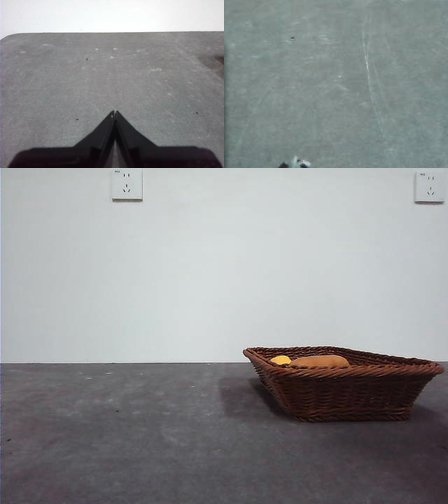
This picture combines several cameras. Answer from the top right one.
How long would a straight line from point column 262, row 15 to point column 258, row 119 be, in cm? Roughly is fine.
The 3D distance between point column 262, row 15 and point column 258, row 119 comes to 25 centimetres.
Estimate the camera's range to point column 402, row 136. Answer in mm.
The camera sees point column 402, row 136 at a depth of 330 millimetres.
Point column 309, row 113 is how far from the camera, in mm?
From the viewpoint of this photo, point column 309, row 113 is 352 millimetres away.
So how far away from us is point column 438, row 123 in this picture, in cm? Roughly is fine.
Measured from the camera, point column 438, row 123 is 35 centimetres away.
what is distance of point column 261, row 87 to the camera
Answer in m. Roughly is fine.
Point column 261, row 87 has a depth from the camera of 0.38 metres.
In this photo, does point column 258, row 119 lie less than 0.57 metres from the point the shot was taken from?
yep
